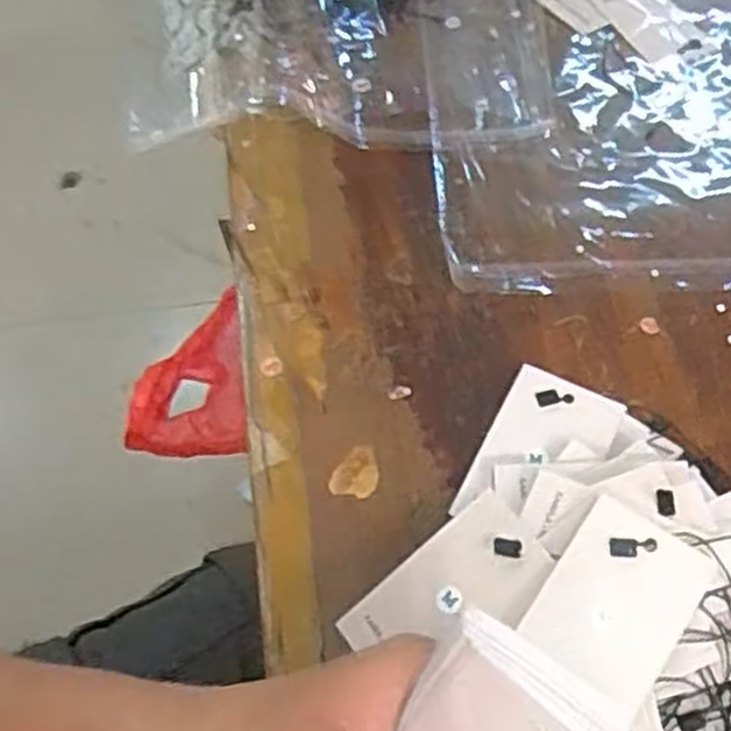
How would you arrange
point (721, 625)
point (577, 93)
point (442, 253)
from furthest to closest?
1. point (577, 93)
2. point (442, 253)
3. point (721, 625)

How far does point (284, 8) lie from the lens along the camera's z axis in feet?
1.79

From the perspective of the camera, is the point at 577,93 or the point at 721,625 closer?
the point at 721,625

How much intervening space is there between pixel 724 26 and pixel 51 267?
4.089 feet

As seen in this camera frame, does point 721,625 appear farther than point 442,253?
No

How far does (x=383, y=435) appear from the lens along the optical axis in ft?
1.29

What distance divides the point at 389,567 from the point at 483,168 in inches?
9.39

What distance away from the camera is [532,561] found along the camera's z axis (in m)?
0.33

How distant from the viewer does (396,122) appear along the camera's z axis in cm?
49.6

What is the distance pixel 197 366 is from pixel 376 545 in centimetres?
43.4

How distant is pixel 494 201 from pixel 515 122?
5.6cm

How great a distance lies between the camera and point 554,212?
18.30 inches

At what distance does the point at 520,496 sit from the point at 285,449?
10.8cm

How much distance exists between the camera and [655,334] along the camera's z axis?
0.42 meters

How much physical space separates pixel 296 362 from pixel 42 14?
5.115 feet

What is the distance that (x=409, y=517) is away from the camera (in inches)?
14.50

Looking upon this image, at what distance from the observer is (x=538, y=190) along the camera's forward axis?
1.561 feet

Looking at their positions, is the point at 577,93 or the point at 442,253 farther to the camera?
the point at 577,93

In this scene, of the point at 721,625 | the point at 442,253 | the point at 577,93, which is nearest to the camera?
the point at 721,625

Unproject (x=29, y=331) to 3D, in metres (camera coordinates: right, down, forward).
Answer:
(-0.463, -0.049, 1.307)

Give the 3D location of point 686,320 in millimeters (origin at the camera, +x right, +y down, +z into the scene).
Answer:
(162, -23, 423)

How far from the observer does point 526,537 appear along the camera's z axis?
0.34 m

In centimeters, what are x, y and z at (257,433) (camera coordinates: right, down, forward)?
(-4.5, 3.0, 39.9)
